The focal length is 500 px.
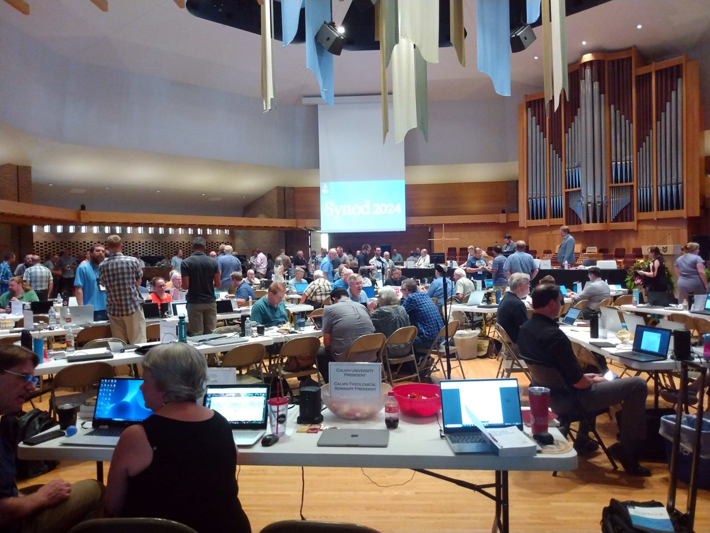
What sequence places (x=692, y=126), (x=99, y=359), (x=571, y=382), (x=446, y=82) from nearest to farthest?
(x=571, y=382)
(x=99, y=359)
(x=692, y=126)
(x=446, y=82)

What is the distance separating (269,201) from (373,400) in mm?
17136

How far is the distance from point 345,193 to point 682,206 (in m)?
8.99

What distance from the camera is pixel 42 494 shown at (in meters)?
1.88

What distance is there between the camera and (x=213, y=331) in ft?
19.1

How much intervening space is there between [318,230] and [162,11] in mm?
9290

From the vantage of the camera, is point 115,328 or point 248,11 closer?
point 115,328

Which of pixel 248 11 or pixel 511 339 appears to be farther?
pixel 248 11

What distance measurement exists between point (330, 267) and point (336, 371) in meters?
8.97

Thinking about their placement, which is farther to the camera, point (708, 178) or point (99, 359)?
point (708, 178)

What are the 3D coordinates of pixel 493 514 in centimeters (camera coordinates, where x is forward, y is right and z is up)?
(288, 80, -143)

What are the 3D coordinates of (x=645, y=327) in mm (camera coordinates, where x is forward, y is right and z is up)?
(3902, 2283, -480)

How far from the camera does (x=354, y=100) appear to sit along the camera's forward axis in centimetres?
1563

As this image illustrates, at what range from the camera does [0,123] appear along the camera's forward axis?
9977mm

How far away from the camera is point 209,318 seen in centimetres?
596

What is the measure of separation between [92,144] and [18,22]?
3.16 meters

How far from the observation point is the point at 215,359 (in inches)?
212

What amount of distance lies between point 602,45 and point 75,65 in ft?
43.2

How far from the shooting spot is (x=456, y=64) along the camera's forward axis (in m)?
13.5

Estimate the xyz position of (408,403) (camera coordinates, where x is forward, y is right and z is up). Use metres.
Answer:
(2.57, 0.28, -0.71)

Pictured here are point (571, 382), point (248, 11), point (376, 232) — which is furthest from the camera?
point (376, 232)

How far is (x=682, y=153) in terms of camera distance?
39.6 ft

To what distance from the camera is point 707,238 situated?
11.9 meters
